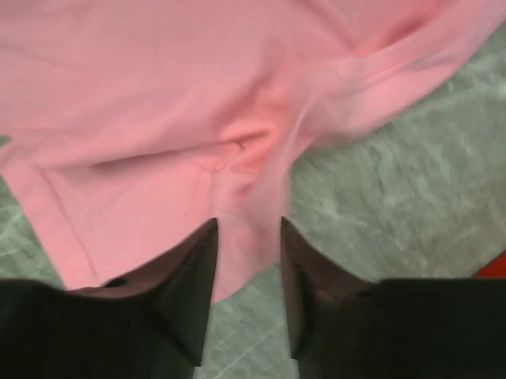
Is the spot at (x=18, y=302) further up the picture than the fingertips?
No.
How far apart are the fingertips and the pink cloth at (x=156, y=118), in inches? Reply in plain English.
Something like 4.7 inches.
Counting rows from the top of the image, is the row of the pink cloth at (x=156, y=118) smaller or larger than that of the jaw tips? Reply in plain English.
The row number is smaller for the pink cloth at (x=156, y=118).
